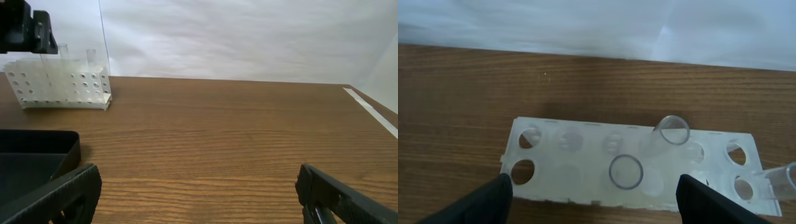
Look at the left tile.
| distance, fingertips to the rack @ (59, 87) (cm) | 44.7 |
